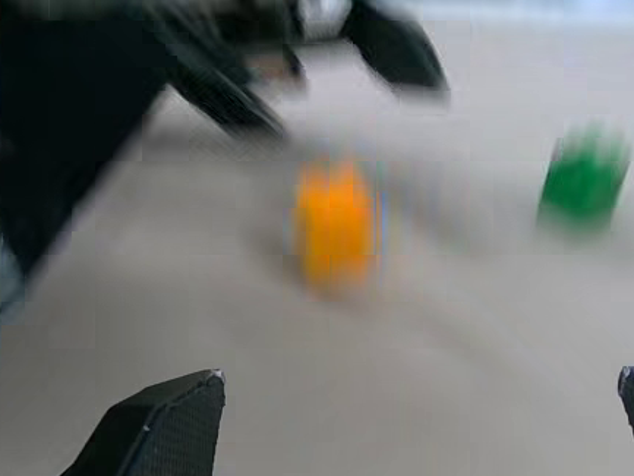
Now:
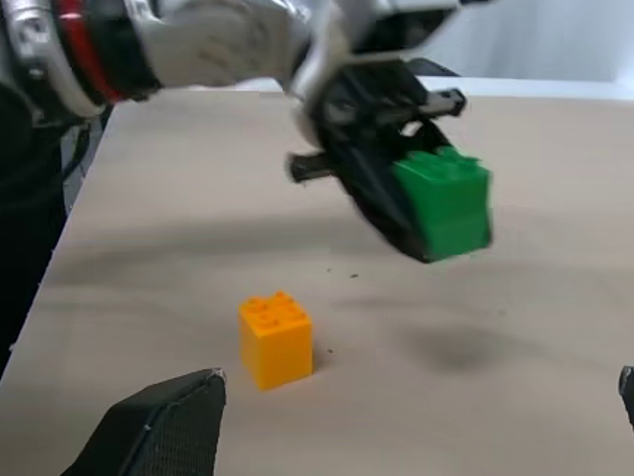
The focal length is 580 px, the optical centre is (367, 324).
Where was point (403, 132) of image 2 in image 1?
moved
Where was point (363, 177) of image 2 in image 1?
moved
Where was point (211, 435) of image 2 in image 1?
on the gripper
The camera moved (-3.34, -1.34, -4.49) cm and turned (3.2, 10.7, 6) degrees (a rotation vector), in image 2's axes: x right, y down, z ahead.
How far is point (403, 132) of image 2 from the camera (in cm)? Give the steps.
Match in image 1: it moved, so can't triangulate
Estimated depth: about 29.8 cm
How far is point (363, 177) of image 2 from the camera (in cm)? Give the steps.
Match in image 1: it moved, so can't triangulate
Estimated depth: about 27.3 cm
